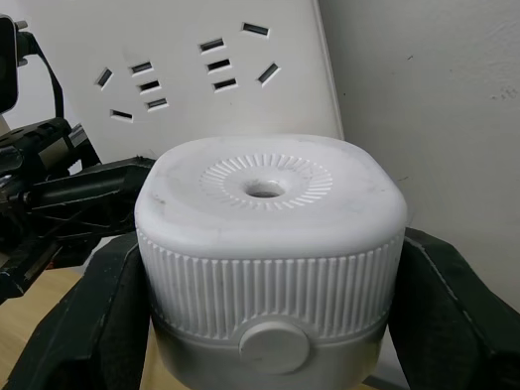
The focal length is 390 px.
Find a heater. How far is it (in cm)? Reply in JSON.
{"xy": [270, 246], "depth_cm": 6.5}
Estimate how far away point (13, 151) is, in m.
0.14
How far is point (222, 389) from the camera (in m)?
0.08
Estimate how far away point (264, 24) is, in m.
0.10
